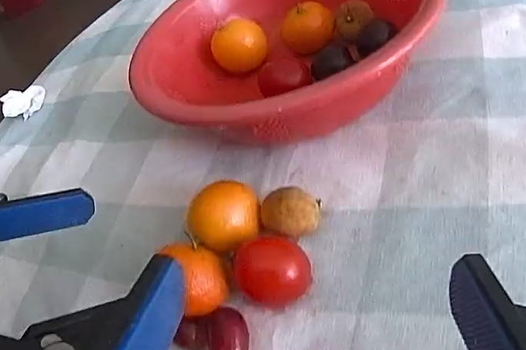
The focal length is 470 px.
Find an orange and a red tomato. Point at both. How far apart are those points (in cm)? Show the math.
Orange: pixel (221, 218), depth ≈ 21.3 cm
Red tomato: pixel (273, 270), depth ≈ 19.3 cm
Gap in the image plane ≈ 3.2 cm
Depth gap = 21.3 - 19.3 = 2.0 cm
Distance = sqrt(gap in the image plane^2 + depth gap^2) = sqrt(3.2^2 + 2.0^2) = 3.8 cm
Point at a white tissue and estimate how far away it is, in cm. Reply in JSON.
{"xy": [17, 104], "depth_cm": 39.2}
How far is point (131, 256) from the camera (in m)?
0.25
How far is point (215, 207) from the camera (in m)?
0.22
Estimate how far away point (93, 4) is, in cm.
203.3
